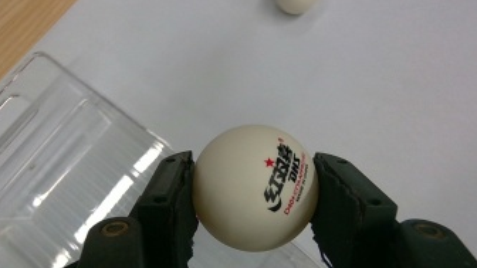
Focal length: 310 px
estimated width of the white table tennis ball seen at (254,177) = 4 cm
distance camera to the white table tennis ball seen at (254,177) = 8 cm
